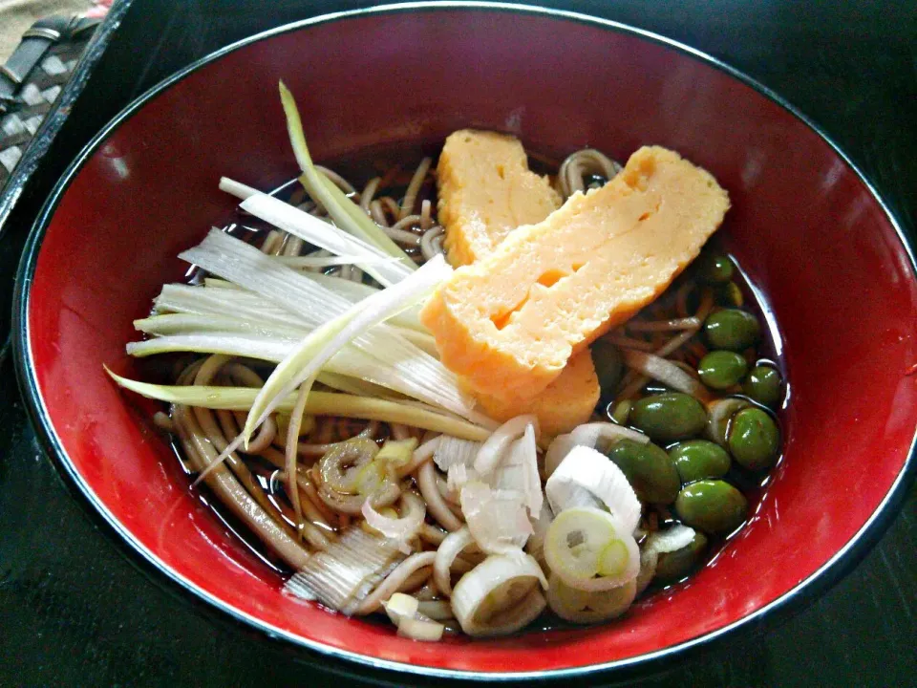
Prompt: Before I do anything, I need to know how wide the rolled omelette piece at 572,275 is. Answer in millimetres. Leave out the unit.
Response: 26

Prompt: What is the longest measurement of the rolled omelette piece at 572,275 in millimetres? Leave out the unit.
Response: 65

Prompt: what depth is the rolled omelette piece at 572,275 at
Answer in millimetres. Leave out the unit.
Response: 216

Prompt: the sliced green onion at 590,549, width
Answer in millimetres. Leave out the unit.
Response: 18

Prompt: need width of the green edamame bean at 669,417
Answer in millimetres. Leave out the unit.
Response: 10

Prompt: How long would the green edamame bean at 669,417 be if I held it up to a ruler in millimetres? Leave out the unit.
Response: 15

